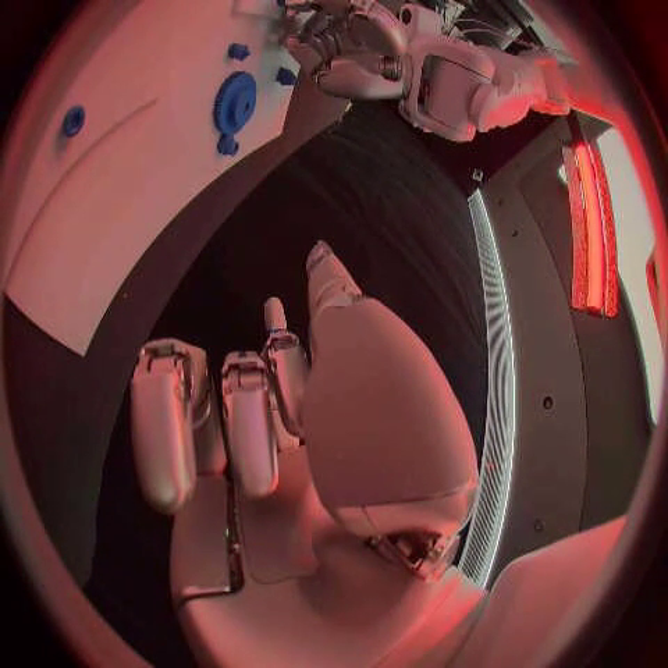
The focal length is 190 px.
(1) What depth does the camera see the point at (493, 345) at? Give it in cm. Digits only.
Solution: 107.6
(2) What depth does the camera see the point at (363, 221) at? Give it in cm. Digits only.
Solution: 86.5
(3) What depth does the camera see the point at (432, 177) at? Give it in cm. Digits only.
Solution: 156.1
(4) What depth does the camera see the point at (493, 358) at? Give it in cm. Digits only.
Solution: 104.0
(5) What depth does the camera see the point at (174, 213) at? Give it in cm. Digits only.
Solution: 15.0
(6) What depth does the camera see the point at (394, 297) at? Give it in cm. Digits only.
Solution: 82.1
